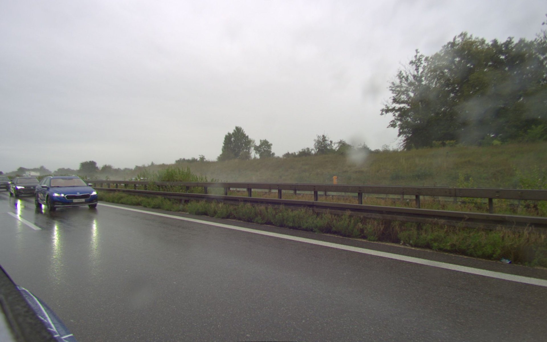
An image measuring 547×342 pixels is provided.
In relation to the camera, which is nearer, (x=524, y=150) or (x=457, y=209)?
(x=457, y=209)

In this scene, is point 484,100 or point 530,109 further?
point 484,100

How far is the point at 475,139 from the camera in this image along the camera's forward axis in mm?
40190

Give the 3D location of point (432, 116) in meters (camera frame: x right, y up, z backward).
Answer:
(23.63, 7.52, -41.14)

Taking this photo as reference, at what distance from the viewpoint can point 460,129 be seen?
43.4m

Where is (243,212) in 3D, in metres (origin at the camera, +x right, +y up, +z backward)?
(-0.83, -1.33, -9.07)

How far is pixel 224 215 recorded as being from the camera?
31.5ft

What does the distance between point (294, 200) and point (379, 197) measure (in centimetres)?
276

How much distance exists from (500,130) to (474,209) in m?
41.9

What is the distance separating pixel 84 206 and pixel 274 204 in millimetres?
10185

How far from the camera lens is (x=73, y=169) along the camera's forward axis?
12.5m

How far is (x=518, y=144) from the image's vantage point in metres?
29.2

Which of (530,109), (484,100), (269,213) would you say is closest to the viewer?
(269,213)

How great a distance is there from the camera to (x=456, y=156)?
3064cm

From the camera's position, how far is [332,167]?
127 ft

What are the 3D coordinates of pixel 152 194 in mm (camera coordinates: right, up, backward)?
(-5686, -1162, -13864)

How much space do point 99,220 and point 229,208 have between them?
4393mm

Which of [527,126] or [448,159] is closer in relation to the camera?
[448,159]

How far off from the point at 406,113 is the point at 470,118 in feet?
28.8

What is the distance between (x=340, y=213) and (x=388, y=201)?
1687mm

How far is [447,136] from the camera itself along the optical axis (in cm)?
4350

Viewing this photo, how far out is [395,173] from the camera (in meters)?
29.5

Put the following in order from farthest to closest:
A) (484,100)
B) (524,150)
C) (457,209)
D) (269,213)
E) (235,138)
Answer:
(235,138), (484,100), (524,150), (269,213), (457,209)
